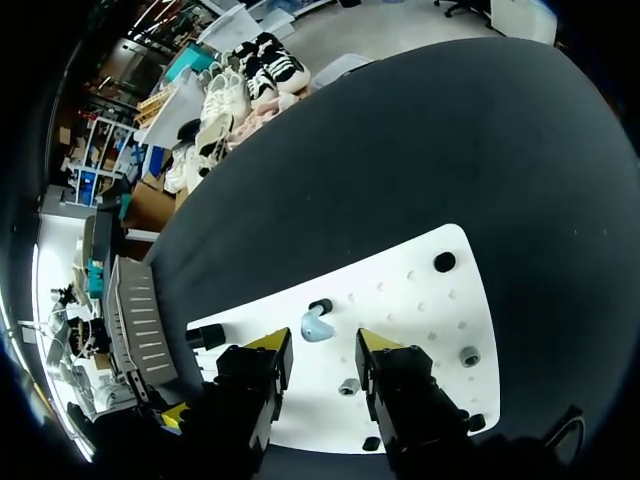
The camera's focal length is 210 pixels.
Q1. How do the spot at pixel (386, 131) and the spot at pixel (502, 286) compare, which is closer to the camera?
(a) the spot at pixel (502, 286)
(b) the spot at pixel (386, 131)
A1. a

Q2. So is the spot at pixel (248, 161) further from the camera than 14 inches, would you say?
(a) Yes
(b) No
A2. b

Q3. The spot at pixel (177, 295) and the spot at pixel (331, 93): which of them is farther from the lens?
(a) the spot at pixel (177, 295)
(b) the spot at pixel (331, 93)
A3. a

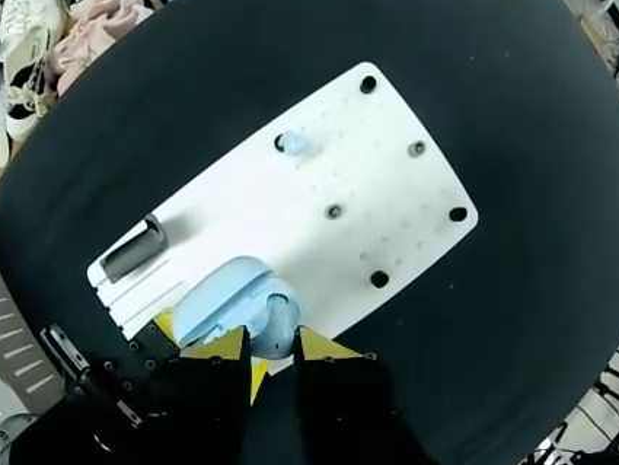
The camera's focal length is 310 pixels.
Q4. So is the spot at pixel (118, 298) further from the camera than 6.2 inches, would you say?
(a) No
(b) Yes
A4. b

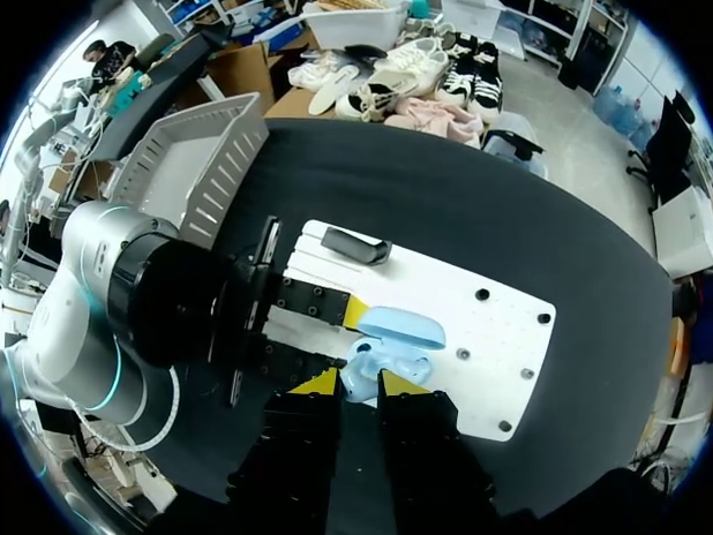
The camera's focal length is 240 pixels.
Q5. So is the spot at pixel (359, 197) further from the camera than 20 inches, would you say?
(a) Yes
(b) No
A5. b

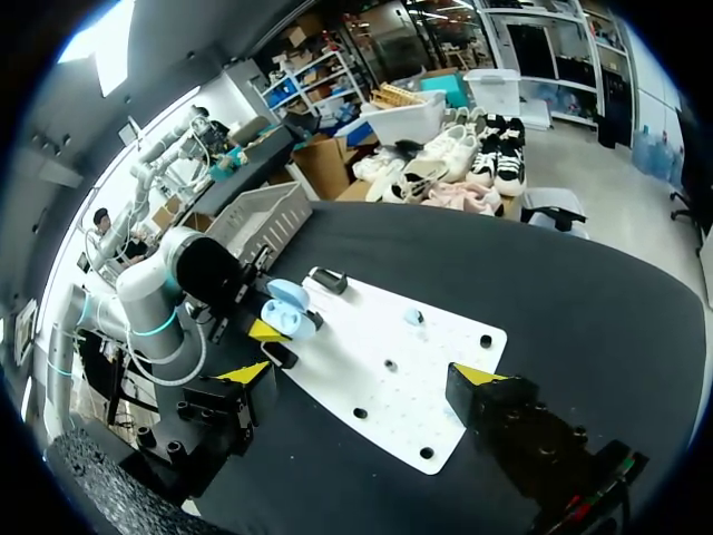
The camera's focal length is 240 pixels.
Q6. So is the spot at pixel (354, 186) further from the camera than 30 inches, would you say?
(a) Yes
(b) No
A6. a

